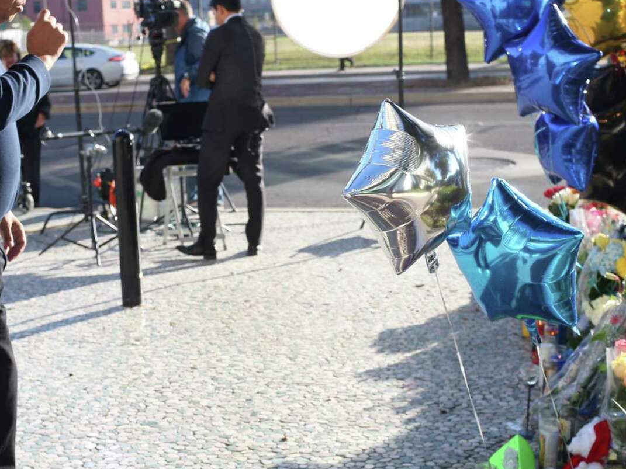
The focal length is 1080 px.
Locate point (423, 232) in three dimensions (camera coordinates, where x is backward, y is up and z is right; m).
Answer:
(-3.59, 0.01, 0.36)

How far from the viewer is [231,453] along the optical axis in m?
4.41

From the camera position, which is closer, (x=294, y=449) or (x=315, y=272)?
(x=294, y=449)

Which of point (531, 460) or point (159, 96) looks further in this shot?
point (159, 96)

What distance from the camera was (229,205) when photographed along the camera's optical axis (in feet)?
32.4

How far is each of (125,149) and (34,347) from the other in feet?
5.25

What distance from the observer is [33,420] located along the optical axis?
4789 millimetres

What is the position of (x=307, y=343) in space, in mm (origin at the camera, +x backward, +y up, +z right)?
(-5880, -594, -33)

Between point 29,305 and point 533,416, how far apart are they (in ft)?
11.4

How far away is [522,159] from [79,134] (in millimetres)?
5976

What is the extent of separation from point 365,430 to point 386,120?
5.30 ft

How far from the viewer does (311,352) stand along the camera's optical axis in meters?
5.71

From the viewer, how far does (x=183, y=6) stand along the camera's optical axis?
9.33 m

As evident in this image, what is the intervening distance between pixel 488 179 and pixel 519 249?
7.64m

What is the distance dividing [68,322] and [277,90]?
56.3 feet

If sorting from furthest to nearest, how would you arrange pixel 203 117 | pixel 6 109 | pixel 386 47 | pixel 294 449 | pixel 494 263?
pixel 386 47 → pixel 203 117 → pixel 294 449 → pixel 494 263 → pixel 6 109

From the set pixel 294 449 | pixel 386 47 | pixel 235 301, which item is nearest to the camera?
pixel 294 449

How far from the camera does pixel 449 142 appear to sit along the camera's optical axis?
3681 millimetres

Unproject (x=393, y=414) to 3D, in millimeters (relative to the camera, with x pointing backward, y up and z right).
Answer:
(-4810, -803, 356)

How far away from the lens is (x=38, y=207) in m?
10.3

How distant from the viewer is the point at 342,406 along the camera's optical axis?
4923mm

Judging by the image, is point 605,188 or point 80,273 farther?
point 80,273

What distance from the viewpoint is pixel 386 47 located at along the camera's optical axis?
42623 millimetres
